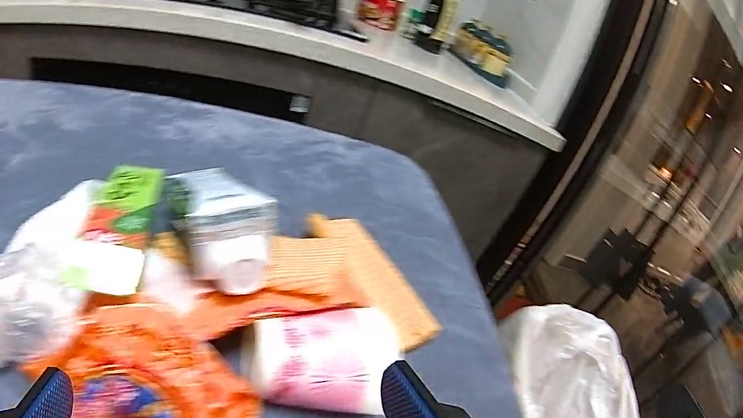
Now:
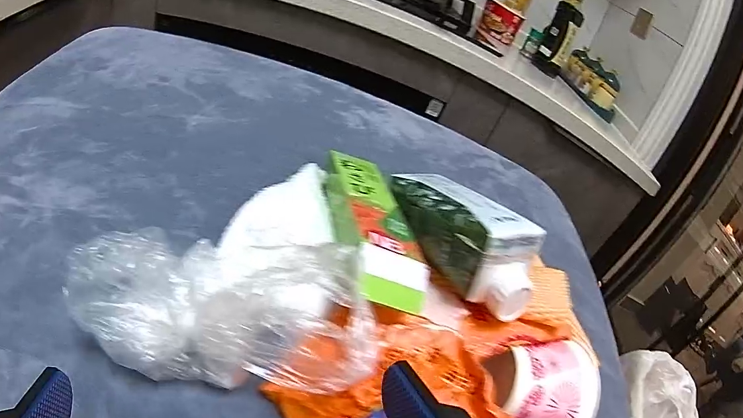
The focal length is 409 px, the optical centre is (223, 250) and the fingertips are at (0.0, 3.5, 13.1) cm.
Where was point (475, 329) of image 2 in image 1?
[215, 305]
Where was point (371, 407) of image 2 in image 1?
[86, 376]
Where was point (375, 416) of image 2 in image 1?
[94, 384]
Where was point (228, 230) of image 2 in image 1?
[9, 246]
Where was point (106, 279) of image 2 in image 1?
out of view
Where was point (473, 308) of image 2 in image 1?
[209, 286]
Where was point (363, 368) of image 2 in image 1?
[63, 342]
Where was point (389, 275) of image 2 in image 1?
[92, 264]
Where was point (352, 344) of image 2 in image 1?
[51, 323]
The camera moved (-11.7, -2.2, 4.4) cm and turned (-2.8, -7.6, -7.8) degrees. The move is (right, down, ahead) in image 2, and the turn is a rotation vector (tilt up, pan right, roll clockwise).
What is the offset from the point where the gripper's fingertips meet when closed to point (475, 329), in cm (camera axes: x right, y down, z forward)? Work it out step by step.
In image 1: (215, 305)
Lens distortion: too large to triangulate
Depth by eye ≈ 19.3 cm
Right of the camera ≈ 14.0 cm
Down from the camera ≈ 4.4 cm
From the fingertips = (right, down, depth) - fingertips = (14.0, 4.4, 19.3) - (0.0, 3.5, 13.1) = (14.0, 0.9, 6.2) cm
Between the fingers? no
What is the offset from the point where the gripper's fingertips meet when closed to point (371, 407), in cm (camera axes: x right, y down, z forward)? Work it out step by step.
In image 1: (86, 376)
Lens distortion: too large to triangulate
Depth by eye ≈ 16.2 cm
Right of the camera ≈ 6.5 cm
Down from the camera ≈ 6.9 cm
From the fingertips = (right, down, depth) - fingertips = (6.5, 6.9, 16.2) - (0.0, 3.5, 13.1) = (6.5, 3.4, 3.1) cm
Between the fingers? no
